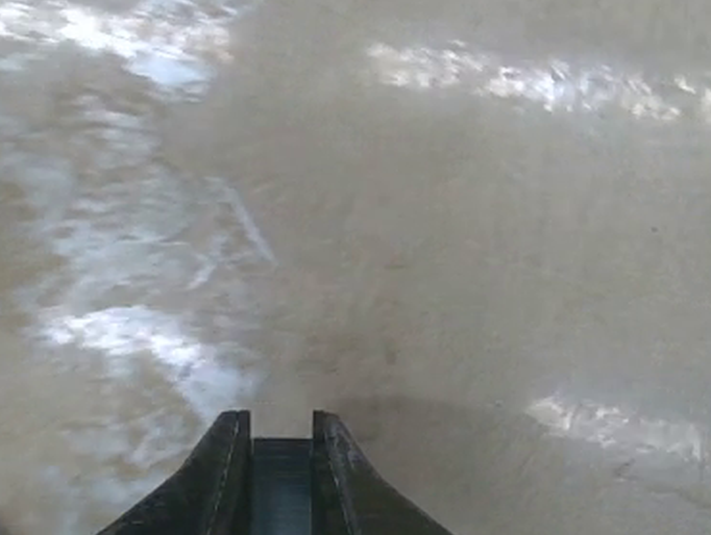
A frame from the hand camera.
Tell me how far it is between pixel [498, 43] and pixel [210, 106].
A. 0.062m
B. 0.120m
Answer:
A
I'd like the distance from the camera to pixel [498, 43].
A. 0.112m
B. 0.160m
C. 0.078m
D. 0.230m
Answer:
B
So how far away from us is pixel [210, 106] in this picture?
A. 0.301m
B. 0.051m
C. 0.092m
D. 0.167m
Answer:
D
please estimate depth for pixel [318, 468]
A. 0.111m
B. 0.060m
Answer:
A
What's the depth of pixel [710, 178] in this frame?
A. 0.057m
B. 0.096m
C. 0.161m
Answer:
C
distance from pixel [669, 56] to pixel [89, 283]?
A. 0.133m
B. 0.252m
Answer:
A
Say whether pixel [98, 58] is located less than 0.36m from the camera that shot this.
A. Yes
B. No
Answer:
A
